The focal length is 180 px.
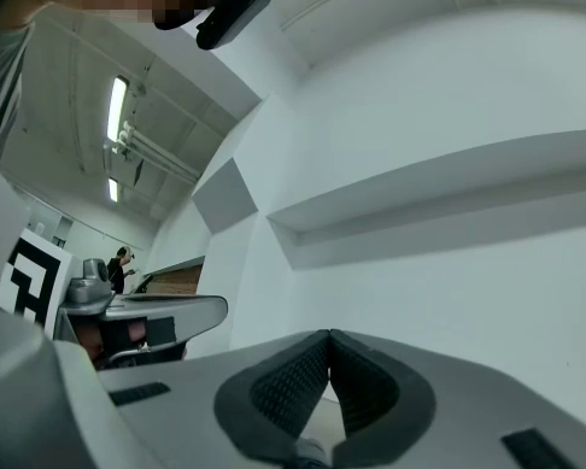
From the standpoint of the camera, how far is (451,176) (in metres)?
0.30

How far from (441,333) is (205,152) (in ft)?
9.93

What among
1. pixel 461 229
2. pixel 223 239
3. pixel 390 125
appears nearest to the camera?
pixel 461 229

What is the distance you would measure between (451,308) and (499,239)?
0.636 ft

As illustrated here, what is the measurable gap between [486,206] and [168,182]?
4114 mm

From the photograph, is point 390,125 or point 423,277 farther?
point 390,125

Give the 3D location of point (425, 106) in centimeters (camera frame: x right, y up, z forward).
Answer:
(32.5, 34.6, 34.3)

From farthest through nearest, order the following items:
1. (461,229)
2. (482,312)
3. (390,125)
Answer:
(390,125)
(461,229)
(482,312)

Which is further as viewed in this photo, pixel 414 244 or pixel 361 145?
pixel 361 145

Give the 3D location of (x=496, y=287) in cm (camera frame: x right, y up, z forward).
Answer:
(40.6, -10.6, 21.9)

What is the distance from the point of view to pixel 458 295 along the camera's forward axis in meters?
0.27

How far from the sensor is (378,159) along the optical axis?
37.9 cm

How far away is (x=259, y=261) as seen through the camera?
0.57 metres

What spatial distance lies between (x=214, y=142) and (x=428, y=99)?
256.0cm

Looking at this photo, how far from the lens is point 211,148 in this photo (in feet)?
7.85

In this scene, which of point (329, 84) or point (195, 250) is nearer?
point (329, 84)

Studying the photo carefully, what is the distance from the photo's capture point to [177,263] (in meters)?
1.41

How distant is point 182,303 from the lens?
0.417 ft

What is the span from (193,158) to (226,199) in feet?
8.14

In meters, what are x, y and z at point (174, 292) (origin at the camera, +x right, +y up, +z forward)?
(-1.232, -0.566, 1.716)

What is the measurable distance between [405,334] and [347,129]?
600 mm

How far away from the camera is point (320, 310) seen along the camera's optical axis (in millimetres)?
505

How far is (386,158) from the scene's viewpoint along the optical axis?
363 millimetres
